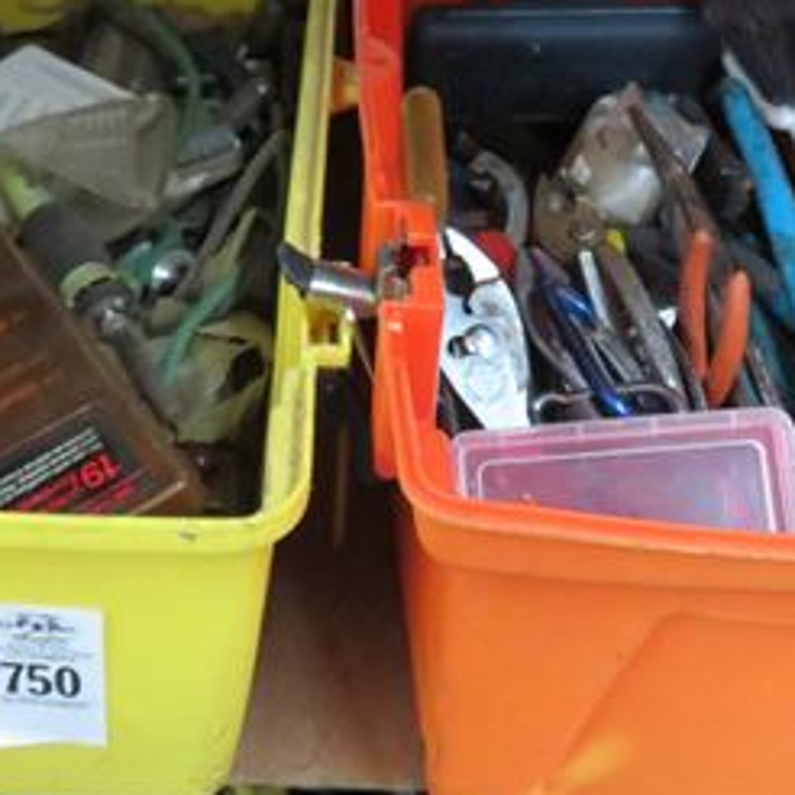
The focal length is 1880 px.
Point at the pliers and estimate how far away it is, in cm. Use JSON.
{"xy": [699, 276], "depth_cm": 67.3}
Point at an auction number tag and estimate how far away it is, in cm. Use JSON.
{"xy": [40, 673], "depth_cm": 56.6}
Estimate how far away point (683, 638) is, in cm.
54.4
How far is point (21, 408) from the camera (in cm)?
62.4
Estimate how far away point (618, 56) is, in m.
0.805
